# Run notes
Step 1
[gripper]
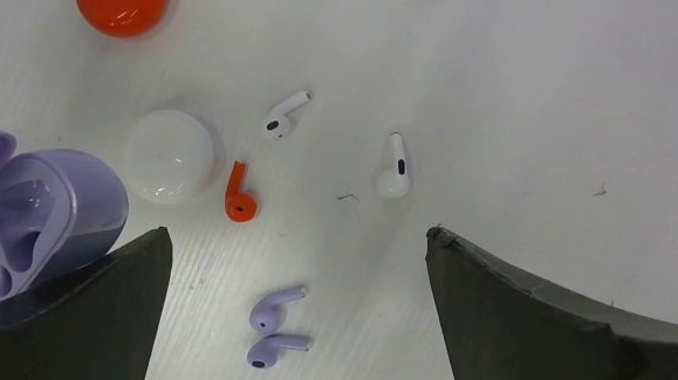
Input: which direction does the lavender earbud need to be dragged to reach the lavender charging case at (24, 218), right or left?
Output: Left
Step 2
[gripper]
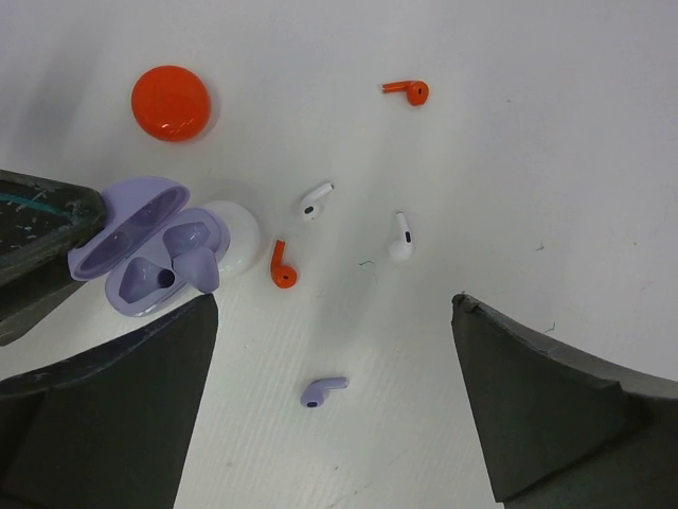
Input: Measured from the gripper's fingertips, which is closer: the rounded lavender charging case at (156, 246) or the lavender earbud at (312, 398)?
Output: The rounded lavender charging case
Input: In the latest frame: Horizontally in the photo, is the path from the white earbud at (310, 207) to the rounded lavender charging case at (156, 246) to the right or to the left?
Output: Left
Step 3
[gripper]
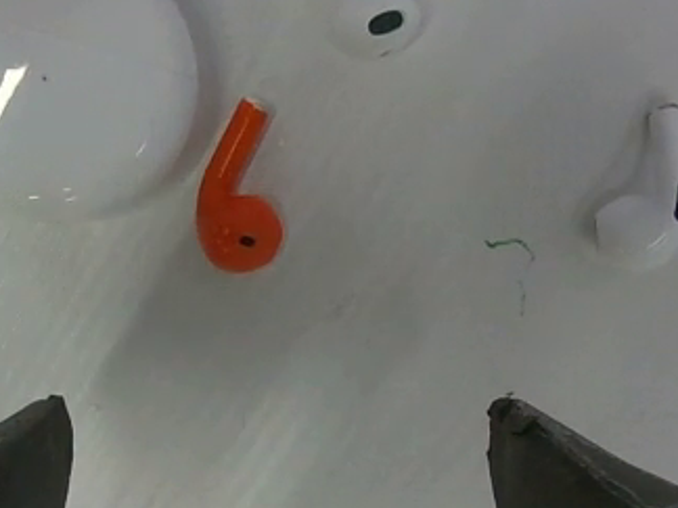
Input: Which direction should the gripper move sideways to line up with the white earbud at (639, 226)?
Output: Right
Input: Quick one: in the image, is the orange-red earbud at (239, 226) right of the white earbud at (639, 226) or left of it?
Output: Left
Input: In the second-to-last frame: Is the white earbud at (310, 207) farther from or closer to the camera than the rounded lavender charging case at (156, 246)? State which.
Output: Farther
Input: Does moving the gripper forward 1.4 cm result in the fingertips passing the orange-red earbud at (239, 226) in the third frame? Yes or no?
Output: No
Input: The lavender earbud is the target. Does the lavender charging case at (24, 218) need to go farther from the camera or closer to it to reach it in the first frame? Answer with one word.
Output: Farther
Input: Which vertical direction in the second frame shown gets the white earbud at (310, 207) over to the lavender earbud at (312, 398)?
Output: Down
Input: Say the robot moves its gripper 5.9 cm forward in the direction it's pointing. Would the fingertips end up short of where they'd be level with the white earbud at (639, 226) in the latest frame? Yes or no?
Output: No
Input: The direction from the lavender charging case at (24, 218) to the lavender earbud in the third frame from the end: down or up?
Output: Down
